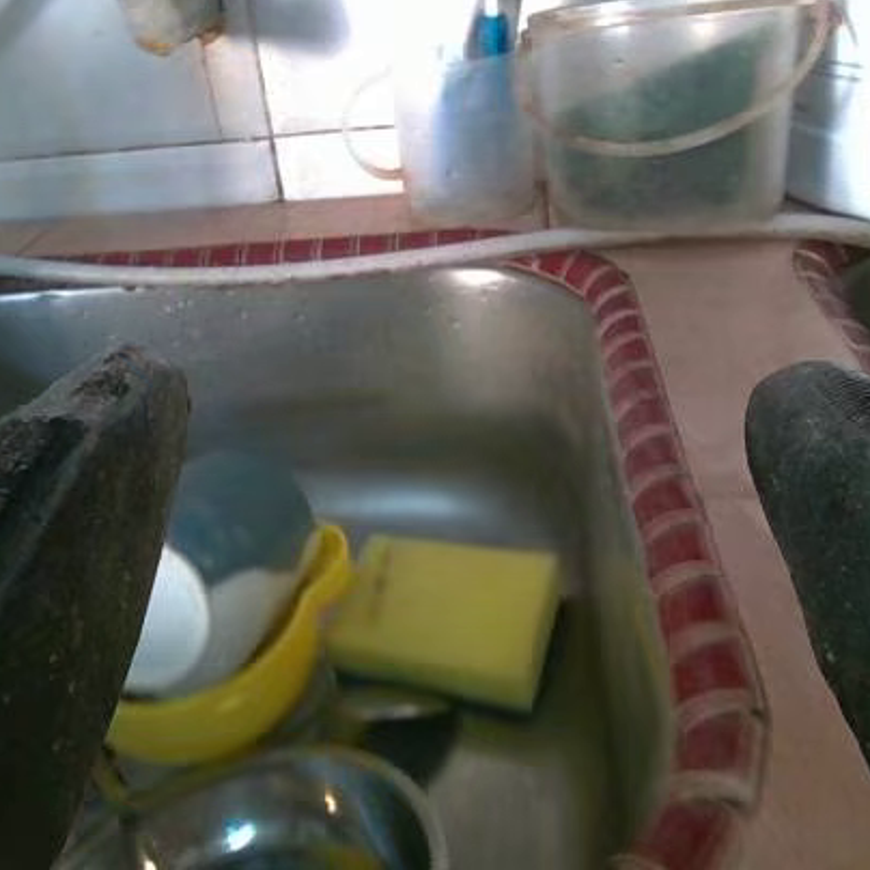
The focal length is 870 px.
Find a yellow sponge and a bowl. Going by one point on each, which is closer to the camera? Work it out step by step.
Yellow sponge: pixel (440, 616), depth ≈ 36.2 cm
Bowl: pixel (205, 724), depth ≈ 31.4 cm
Depths: 31.4 < 36.2
Closer to the camera: bowl
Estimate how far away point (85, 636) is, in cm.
7.1
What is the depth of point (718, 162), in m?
0.337
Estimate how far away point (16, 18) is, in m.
0.454
